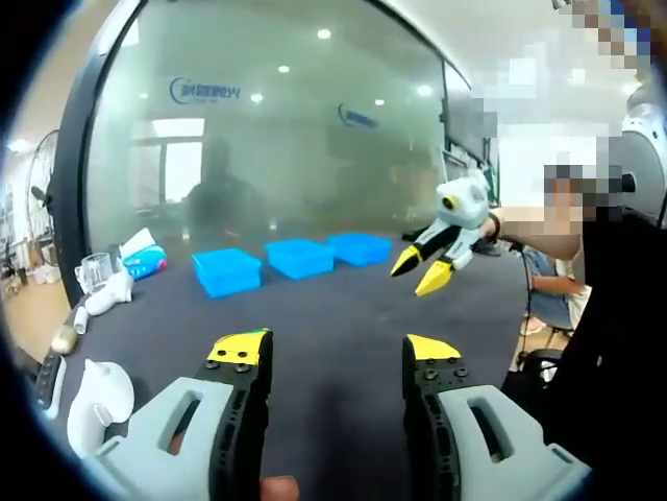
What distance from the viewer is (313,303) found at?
0.363 meters

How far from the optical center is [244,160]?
0.606 meters

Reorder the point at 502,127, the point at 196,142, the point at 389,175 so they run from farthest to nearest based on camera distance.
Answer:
the point at 502,127 > the point at 389,175 > the point at 196,142

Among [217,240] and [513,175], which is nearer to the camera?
[217,240]

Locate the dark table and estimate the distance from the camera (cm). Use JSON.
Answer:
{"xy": [344, 313], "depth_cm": 33.4}

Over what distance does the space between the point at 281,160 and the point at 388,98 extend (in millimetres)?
668

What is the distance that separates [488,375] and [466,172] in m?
1.116

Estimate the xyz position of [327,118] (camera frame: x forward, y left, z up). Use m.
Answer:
(0.753, 0.048, 0.478)

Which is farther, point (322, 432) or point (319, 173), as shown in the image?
point (319, 173)

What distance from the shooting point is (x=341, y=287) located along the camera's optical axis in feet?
1.416

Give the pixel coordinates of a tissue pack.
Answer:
(143, 261)

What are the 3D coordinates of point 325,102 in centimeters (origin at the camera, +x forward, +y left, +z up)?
(73.0, 5.7, 54.1)

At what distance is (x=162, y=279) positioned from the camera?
399 millimetres

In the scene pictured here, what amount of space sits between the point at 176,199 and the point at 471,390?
0.702 metres

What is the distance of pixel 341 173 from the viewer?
84.7 cm

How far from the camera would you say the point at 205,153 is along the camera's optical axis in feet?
1.719

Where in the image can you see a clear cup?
(92,277)

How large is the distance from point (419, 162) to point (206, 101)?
1104mm

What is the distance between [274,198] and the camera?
700mm

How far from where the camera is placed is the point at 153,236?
0.469 m
